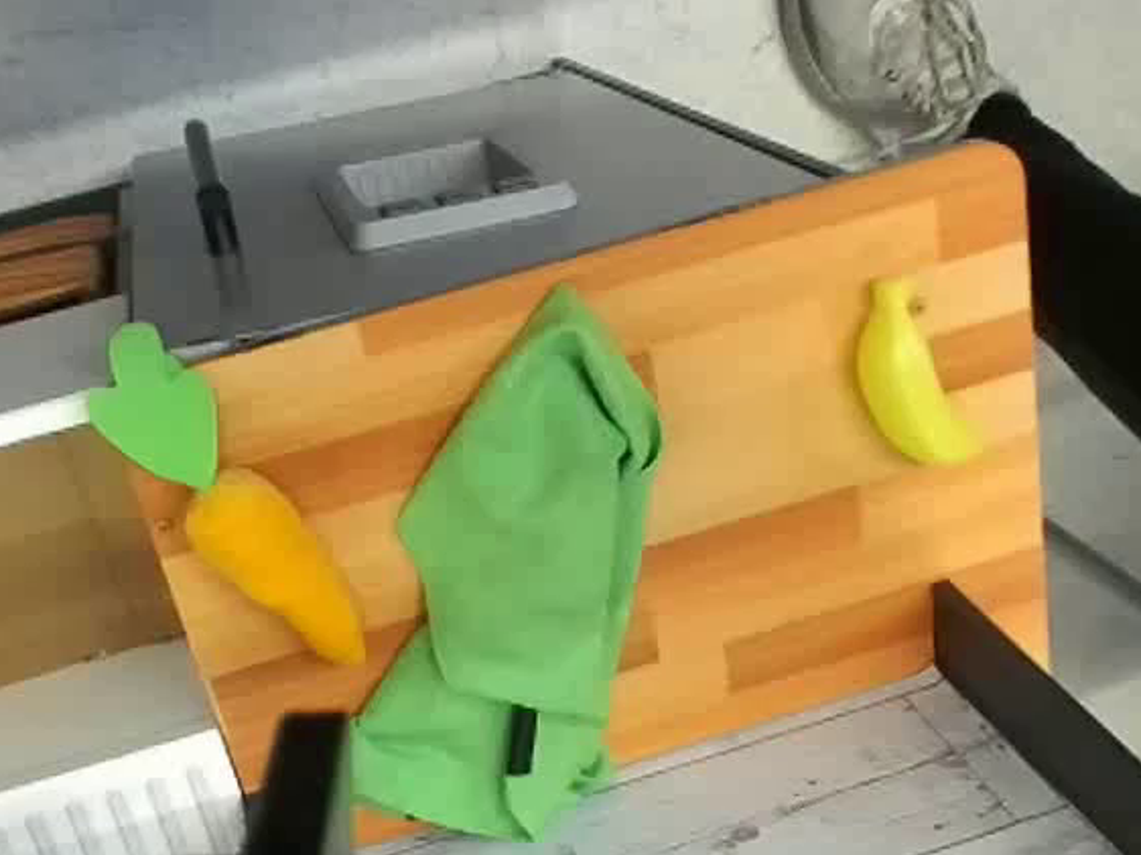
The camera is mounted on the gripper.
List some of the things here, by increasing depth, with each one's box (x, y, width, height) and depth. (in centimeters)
green cloth: [353, 286, 309, 553]; 61.2 cm
yellow toy banana: [857, 278, 126, 187]; 62.0 cm

